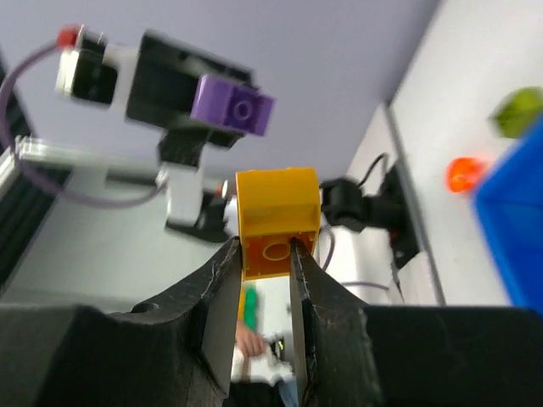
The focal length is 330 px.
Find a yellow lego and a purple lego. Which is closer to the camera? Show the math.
Yellow lego: at (277, 199), depth ≈ 12.7 cm
Purple lego: at (226, 105), depth ≈ 23.8 cm
Comparison: 12.7 < 23.8
Closer: yellow lego
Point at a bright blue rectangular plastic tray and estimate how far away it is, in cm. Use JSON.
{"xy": [510, 197], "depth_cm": 29.5}
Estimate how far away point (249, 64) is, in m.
0.721
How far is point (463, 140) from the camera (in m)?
0.465
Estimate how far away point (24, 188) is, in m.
2.705
